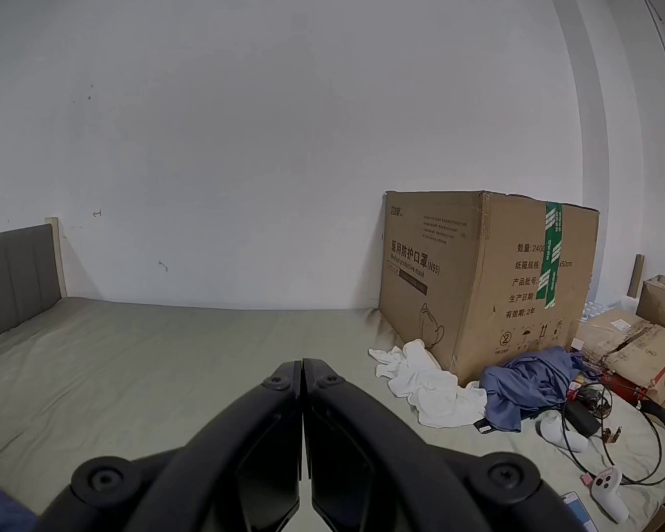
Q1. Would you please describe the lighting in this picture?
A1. The lighting is soft and fairly even, with only faint shadows on the wall.

Q2. does the camera sit more than 700 millimetres from the spot at pixel [60, 292]
Write 1 for yes and 0 for no.
A2. 1

Q3. Verify: the green tape near [552, 256] has smaller depth from the camera than the spot at pixel [213, 153]. Write 1 for yes and 0 for no.
A3. 1

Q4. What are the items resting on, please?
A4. A bed with a pale green sheet

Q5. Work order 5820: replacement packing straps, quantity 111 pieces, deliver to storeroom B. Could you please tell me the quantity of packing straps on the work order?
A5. 111 pieces

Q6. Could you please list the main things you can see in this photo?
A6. There are cardboard boxes, white and dark blue cloths, white controllers, black cables and a black gripper.

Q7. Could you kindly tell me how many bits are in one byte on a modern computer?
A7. Eight bits

Q8. What is the true 3D distance from the cardboard box near [485, 282] to the green tape near [552, 256]? Roughly is fine. Spell it out.
A8. two hundred forty-two millimetres

